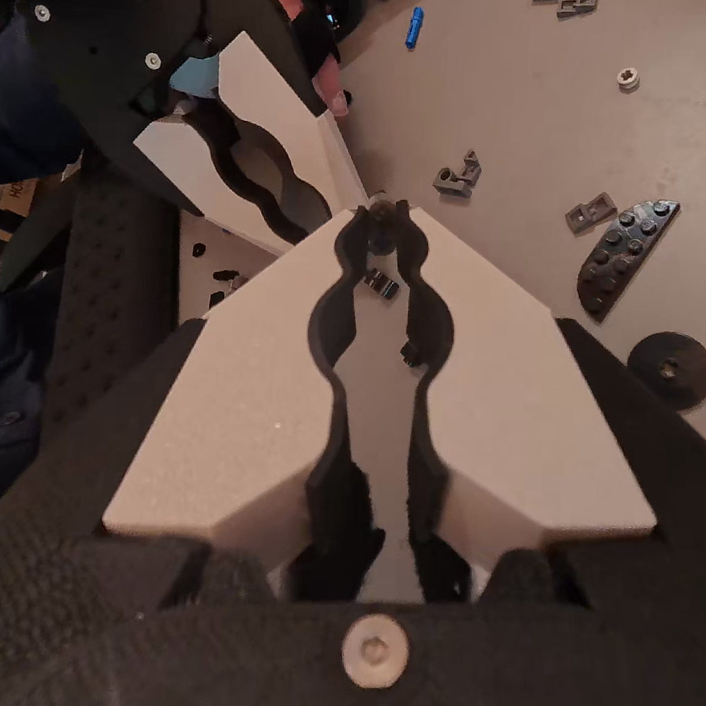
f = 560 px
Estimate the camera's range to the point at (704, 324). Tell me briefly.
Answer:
167 mm from the camera.
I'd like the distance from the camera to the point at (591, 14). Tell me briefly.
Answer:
It's roughly 216 mm from the lens.
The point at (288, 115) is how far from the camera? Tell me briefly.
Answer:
Estimated at 204 mm.
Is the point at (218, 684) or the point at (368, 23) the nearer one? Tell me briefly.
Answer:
The nearer one is the point at (218, 684).
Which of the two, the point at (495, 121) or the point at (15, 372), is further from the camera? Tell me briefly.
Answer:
The more distant is the point at (15, 372).
